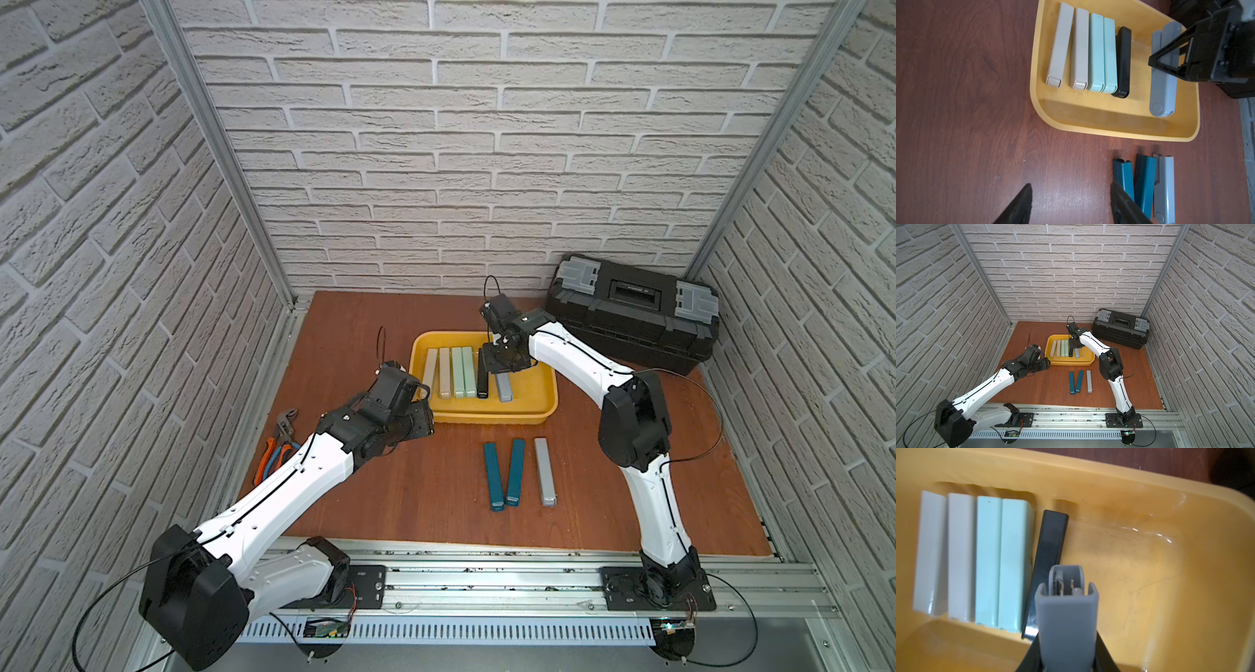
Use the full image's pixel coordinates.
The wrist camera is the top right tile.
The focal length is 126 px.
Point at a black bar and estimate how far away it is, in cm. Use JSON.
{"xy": [1123, 61], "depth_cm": 25.9}
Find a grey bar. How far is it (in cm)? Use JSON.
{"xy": [1163, 93], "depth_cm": 21.1}
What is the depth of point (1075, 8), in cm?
24.8
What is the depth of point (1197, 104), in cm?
27.2
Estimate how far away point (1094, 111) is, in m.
0.264
